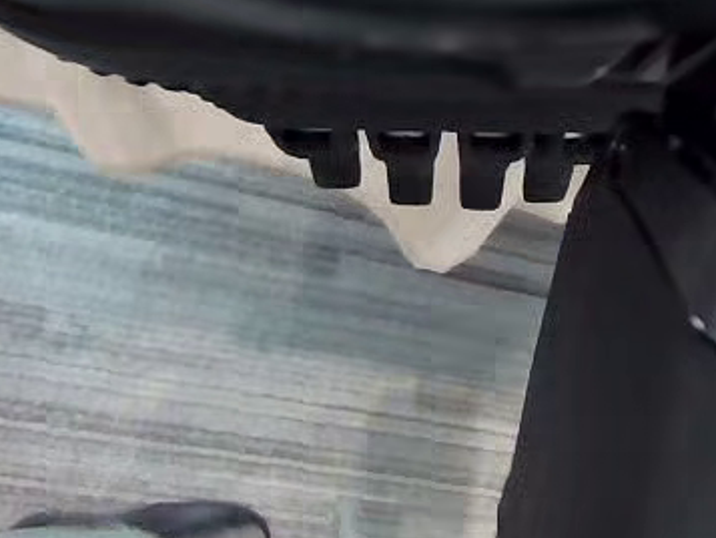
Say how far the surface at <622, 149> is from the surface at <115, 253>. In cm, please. 58.6
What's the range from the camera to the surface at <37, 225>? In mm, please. 595
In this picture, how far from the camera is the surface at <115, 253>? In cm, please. 59.2
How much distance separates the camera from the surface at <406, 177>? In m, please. 0.122
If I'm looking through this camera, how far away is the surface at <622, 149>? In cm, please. 6.0
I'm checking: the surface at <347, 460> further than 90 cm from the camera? No.
